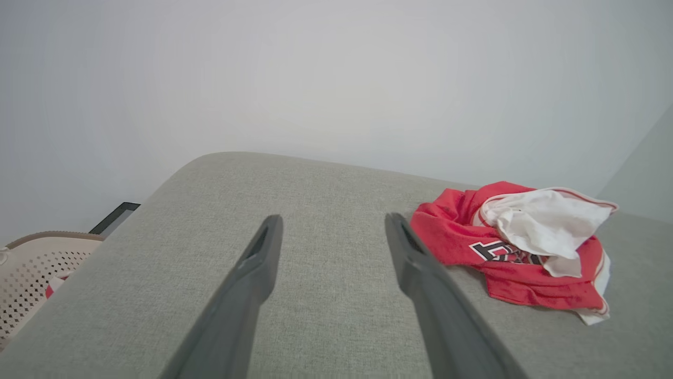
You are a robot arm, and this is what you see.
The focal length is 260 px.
lens-to-spot at column 387, row 88 distance:
0.53 metres
greater camera distance (the spot at column 591, row 245, the spot at column 194, row 68):
The spot at column 194, row 68
the spot at column 349, row 301 vs the spot at column 313, row 143 nearer:
The spot at column 349, row 301
camera-to-spot at column 538, row 336 distance:
0.24 metres
camera depth of the spot at column 511, row 266:
0.25 metres
